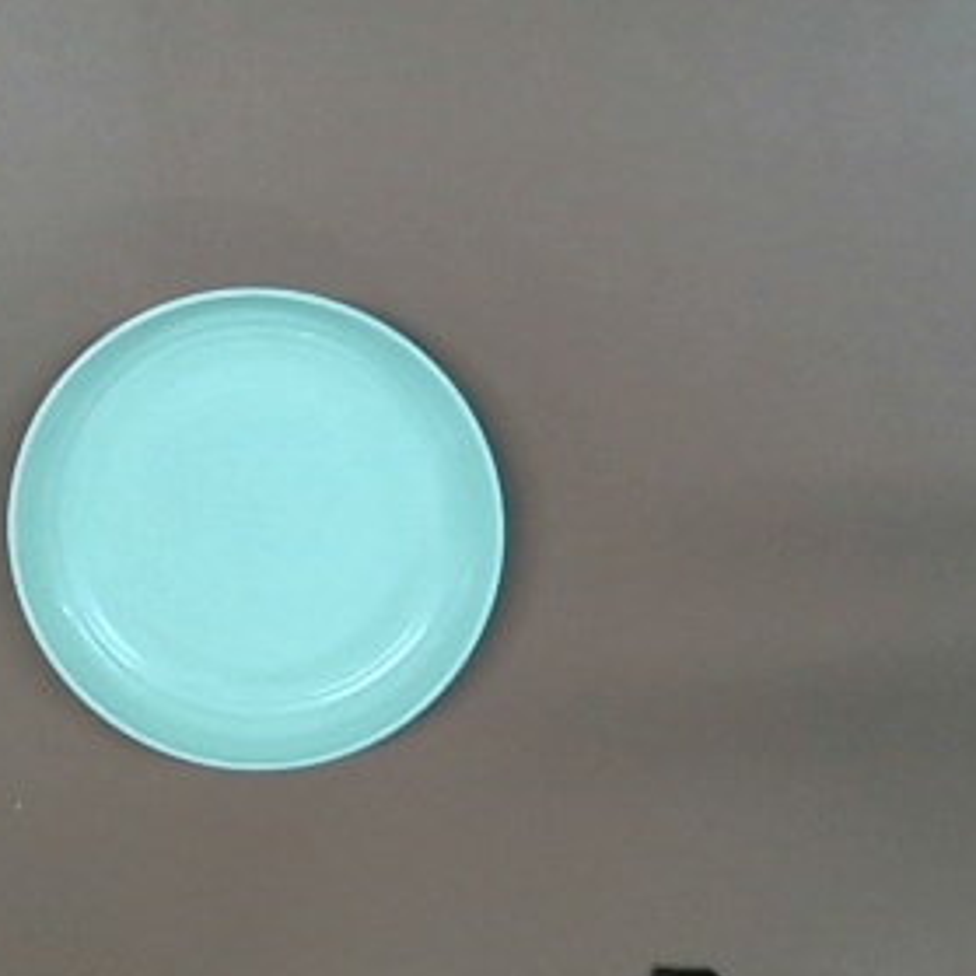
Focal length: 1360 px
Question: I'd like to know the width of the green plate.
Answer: Approximately 0.199 m

